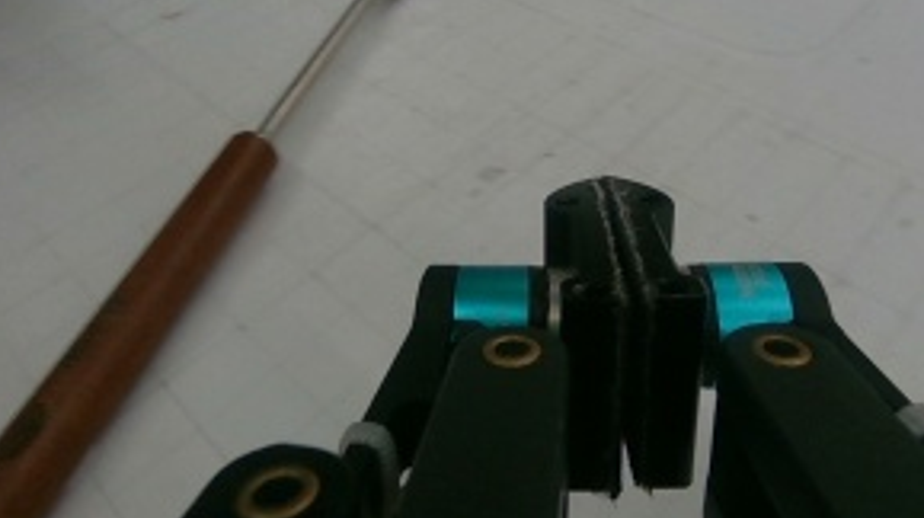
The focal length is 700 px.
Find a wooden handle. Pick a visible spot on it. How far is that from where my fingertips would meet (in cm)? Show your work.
Where the fingertips would meet: at (585, 253), depth ≈ 11.2 cm
Wooden handle: at (4, 497), depth ≈ 15.3 cm
Forward = object depth - fingertip depth = 15.3 - 11.2 = 4.1 cm
Right of the fingertips ≈ -12.6 cm
Down from the fingertips ≈ 5.7 cm
Straight-line distance = √(forward² + right² + down²) = √(4.1² + (-12.6)² + 5.7²) = 14.4 cm
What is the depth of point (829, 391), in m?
0.064
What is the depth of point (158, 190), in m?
0.235
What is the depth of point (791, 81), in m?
0.256
